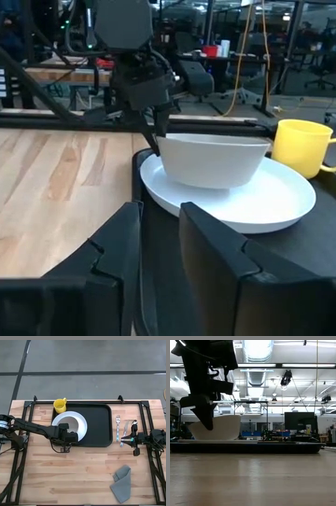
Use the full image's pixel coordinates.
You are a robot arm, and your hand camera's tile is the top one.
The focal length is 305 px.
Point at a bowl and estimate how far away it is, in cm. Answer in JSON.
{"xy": [208, 159], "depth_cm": 37.8}
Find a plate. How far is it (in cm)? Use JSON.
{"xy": [260, 200], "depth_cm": 44.6}
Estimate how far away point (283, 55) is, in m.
3.838
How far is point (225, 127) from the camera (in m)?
0.762
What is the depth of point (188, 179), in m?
0.409
